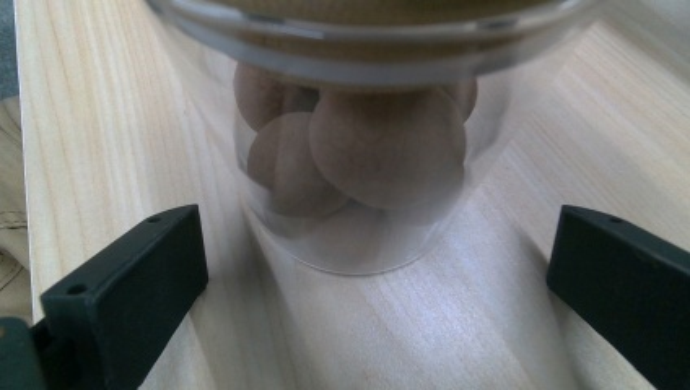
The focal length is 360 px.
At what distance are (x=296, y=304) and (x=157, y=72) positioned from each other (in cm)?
13.3

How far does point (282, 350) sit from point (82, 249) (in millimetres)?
84

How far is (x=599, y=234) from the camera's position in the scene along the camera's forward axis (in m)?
0.078

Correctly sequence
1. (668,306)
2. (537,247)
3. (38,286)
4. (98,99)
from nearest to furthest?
(668,306) < (38,286) < (537,247) < (98,99)

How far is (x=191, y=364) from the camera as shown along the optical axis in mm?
104

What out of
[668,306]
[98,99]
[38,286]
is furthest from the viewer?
[98,99]

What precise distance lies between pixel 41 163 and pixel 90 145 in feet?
0.064

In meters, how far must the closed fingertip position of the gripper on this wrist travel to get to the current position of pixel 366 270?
0.022

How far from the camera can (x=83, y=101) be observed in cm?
16.3

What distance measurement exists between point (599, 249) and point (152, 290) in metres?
0.096

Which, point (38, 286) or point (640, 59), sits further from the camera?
point (640, 59)

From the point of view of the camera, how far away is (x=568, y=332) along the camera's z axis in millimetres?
113

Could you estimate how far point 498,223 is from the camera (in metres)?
0.133

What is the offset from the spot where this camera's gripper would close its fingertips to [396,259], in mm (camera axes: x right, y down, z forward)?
(9, 15, 7)

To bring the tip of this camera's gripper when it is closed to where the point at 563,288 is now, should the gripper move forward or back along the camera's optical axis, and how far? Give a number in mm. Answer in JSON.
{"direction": "back", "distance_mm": 23}

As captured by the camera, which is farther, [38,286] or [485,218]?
[485,218]

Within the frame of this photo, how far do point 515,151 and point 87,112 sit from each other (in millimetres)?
190

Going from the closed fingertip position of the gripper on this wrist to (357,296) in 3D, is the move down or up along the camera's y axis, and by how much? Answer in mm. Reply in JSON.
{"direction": "down", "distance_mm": 28}

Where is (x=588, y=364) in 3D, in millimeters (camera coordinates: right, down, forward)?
(76, 53, 109)

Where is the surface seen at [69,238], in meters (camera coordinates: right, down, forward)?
(-0.103, 0.016, 0.131)

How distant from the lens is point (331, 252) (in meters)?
0.116

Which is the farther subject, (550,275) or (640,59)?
(640,59)

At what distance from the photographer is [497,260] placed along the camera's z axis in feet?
0.415

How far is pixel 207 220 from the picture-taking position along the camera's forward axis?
13.5cm

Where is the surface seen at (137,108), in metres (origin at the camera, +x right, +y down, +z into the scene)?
(-0.095, -0.040, 0.161)

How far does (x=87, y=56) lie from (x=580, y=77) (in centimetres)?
24.4

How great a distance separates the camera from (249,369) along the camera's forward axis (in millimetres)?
111
